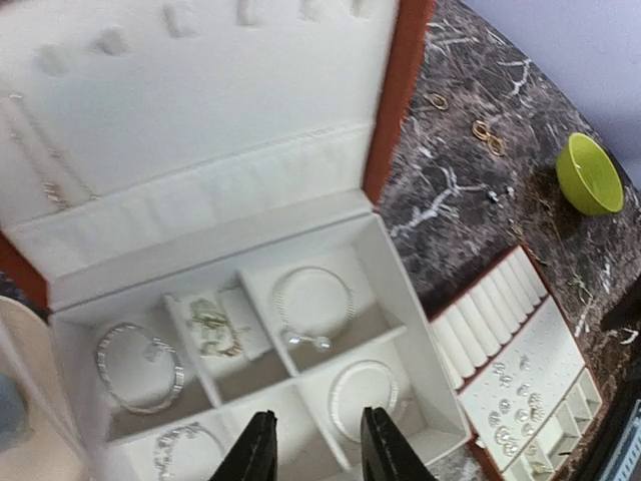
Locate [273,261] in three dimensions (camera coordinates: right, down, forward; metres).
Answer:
(-0.026, 0.013, 0.237)

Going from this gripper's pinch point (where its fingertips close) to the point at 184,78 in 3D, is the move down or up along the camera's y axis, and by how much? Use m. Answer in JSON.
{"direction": "up", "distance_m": 0.121}

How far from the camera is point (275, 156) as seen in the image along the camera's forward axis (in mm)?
180

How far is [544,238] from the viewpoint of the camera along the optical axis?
327 mm

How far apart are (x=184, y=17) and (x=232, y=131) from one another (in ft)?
0.204

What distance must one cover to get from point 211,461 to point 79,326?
131 mm

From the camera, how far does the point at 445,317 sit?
25.0cm

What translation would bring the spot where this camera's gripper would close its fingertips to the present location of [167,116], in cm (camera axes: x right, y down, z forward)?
(-6.5, -10.8, 4.2)

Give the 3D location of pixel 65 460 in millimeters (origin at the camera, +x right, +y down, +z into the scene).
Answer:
(-184, 163, 173)

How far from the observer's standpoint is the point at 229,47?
12.1cm

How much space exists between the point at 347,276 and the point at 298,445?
134mm

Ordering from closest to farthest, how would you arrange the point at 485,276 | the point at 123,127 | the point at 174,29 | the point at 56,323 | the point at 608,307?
the point at 174,29
the point at 123,127
the point at 56,323
the point at 485,276
the point at 608,307

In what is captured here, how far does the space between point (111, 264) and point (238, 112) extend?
11.8cm

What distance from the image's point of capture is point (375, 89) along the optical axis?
0.556ft

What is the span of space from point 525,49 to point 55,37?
2.457ft

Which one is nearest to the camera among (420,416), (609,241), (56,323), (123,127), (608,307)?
(123,127)

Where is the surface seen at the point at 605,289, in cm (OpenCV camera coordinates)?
(37.3, 6.0, 32.3)

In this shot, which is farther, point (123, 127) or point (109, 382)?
point (109, 382)

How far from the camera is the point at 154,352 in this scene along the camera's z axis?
0.219 metres

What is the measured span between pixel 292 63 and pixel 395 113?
0.211ft

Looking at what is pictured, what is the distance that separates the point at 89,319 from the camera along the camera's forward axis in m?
0.195

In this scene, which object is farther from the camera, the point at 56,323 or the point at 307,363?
the point at 307,363

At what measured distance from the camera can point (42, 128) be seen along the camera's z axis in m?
0.107

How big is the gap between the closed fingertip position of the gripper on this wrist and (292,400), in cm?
14.9

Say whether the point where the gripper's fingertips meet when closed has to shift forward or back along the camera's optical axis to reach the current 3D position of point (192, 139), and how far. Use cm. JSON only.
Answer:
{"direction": "forward", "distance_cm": 5.8}

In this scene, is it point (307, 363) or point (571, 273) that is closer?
point (307, 363)

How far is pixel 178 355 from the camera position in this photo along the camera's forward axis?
0.221 metres
